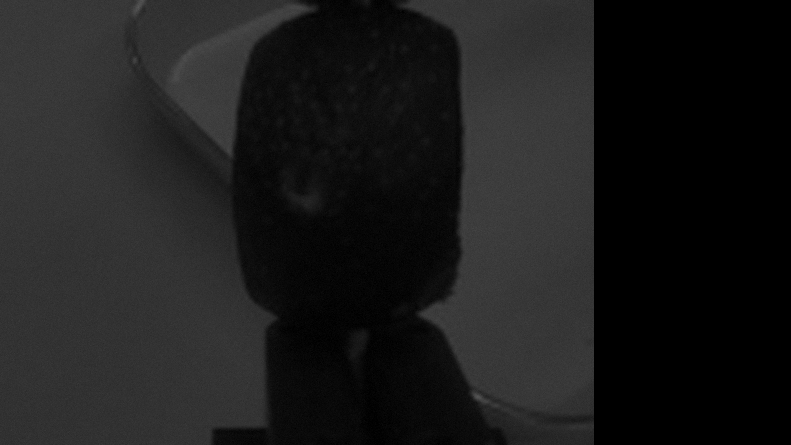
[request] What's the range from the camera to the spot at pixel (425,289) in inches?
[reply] 3.7
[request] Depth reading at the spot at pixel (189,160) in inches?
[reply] 8.6
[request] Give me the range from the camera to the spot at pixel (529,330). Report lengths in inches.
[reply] 7.6
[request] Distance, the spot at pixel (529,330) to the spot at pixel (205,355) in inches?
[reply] 2.7
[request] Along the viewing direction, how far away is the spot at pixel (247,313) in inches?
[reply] 7.5
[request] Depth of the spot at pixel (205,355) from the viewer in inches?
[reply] 7.2
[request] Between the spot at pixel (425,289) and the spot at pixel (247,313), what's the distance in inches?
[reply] 4.0
